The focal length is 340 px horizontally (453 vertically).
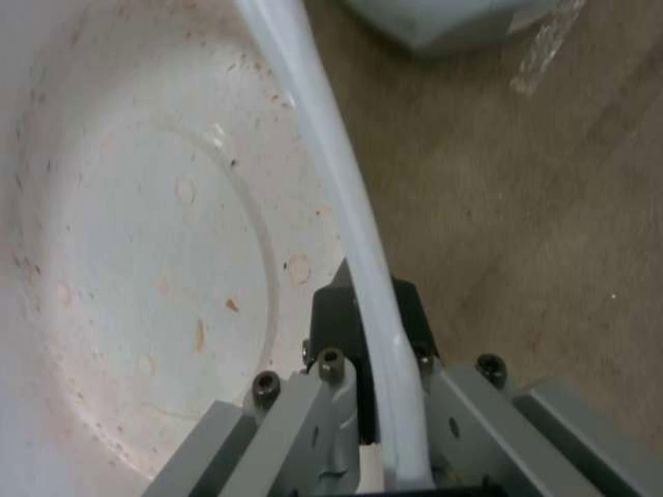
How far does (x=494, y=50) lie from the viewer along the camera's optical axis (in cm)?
68.9

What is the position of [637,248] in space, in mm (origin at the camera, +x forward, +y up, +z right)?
(667, 2, 606)

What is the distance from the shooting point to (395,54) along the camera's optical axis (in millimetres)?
731

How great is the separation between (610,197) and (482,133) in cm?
26.5

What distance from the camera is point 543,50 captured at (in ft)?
2.196

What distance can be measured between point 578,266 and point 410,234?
34.1 centimetres

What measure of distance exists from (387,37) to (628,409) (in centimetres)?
76.6

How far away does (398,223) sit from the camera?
0.764 m

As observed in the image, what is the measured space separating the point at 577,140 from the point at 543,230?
0.149 m

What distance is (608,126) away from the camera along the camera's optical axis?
66.1 centimetres

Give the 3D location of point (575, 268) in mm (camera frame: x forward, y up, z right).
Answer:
(689, -30, 499)

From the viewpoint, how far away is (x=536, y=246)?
70.3 centimetres

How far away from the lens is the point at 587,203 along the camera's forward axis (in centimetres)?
67.9

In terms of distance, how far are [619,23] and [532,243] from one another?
0.344 meters

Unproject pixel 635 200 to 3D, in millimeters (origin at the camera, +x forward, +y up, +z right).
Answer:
(664, 73, 600)

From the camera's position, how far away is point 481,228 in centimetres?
72.5

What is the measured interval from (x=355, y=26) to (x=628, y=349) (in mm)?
759

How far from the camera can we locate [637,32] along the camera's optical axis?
2.077 ft
